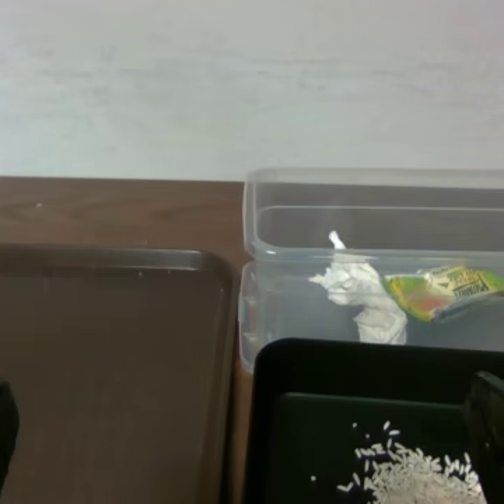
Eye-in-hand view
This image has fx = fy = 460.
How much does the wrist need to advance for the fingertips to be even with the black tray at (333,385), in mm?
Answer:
167
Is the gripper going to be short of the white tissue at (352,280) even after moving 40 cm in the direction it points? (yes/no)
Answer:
No.
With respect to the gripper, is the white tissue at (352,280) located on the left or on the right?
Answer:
right
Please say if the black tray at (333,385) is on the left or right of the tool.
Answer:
right
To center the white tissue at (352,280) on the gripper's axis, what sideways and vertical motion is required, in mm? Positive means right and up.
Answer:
(74, -63)
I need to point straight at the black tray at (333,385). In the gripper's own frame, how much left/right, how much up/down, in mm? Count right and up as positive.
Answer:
(68, -137)
